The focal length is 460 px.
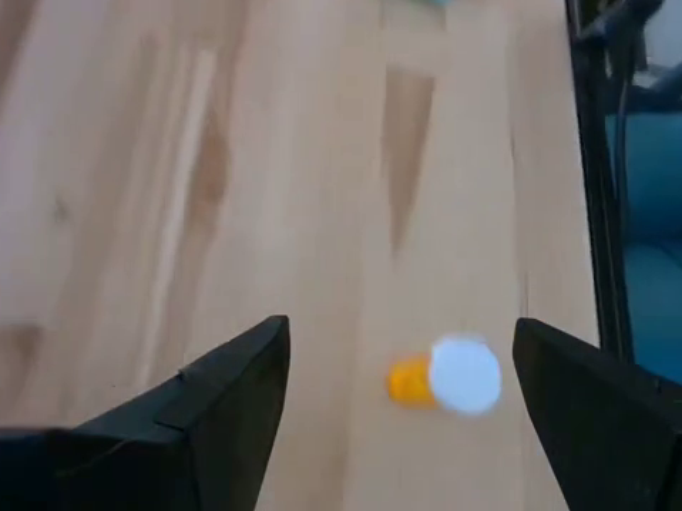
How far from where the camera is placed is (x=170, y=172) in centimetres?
23.1

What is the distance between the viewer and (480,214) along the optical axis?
0.868 feet

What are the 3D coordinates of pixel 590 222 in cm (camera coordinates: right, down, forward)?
(15.8, -2.1, 28.1)

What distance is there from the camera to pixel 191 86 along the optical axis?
248 mm

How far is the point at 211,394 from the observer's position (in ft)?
0.224

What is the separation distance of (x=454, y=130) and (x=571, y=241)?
0.099 metres

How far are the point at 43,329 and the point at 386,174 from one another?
0.178 meters

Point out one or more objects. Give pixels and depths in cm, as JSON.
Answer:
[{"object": "fallen orange white-capped bottle", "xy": [440, 376], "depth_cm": 16.3}]

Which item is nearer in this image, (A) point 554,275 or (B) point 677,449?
(B) point 677,449

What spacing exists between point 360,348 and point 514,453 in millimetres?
95

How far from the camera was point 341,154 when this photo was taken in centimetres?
25.6

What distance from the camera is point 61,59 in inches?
9.32

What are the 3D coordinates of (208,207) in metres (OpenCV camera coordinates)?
(-0.064, -0.024, 0.230)

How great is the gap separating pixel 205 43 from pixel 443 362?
8.37 inches

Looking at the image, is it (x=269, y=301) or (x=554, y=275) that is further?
(x=554, y=275)

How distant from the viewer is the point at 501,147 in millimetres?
284

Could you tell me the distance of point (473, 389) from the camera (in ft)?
0.532

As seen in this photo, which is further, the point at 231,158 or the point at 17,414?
the point at 231,158
